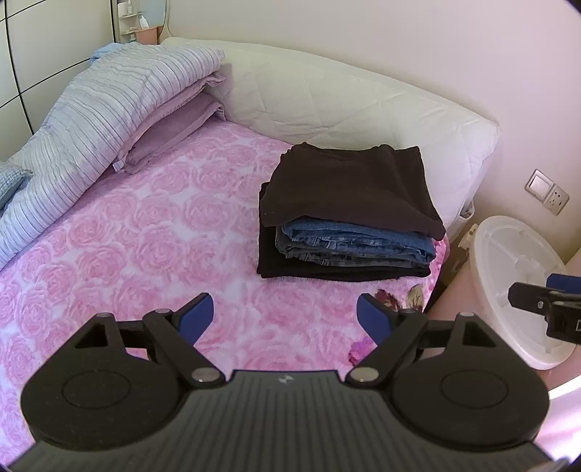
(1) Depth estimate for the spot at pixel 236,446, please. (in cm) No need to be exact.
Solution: Roughly 4 centimeters from the viewpoint.
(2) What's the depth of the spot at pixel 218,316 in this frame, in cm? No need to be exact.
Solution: That's 49 centimeters.
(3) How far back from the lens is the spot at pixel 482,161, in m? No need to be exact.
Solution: Looks like 0.60 meters.
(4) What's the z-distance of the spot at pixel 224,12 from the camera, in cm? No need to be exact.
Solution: It's roughly 93 centimeters from the lens.
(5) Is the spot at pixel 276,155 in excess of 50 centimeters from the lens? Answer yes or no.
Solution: Yes
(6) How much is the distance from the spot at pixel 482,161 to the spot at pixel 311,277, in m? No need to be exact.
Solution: Looks like 0.59 meters.
